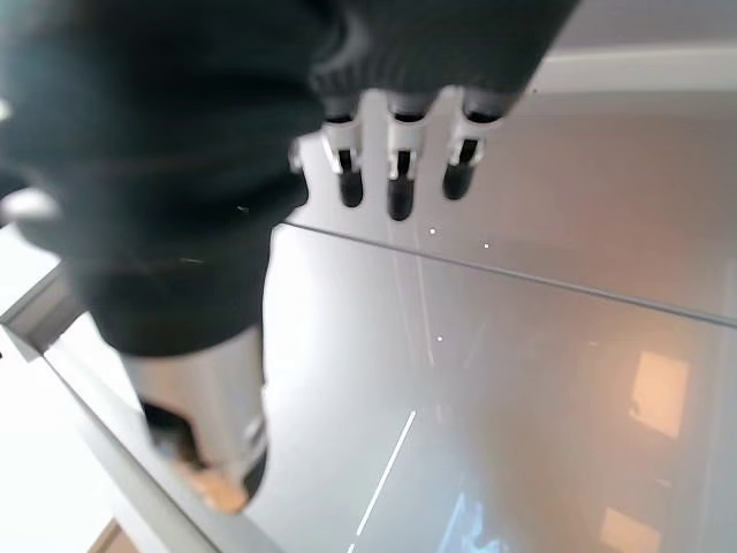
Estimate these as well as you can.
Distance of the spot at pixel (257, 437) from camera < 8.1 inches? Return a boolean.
True
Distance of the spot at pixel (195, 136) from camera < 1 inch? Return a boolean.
False
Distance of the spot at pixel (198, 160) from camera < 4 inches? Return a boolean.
True
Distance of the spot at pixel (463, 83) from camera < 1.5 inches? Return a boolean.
False
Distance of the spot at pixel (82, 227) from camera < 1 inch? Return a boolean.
False
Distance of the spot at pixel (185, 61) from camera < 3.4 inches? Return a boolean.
True
